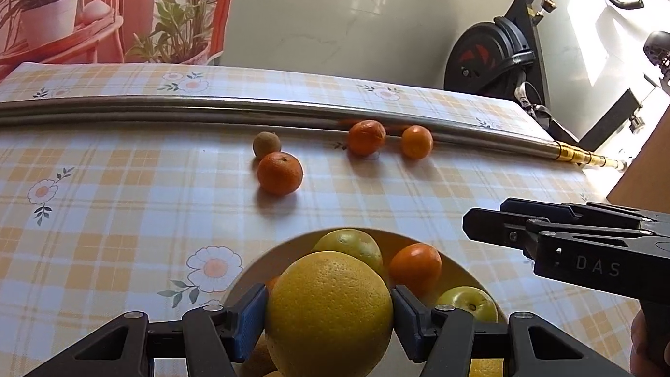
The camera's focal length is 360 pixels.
> Teleop here, how wide is the tangerine @ (279,172) so I can set the jaws in mm?
Around 37 millimetres.
> What's the distance to the tangerine @ (279,172) from the camera position in mm?
Around 288 millimetres.
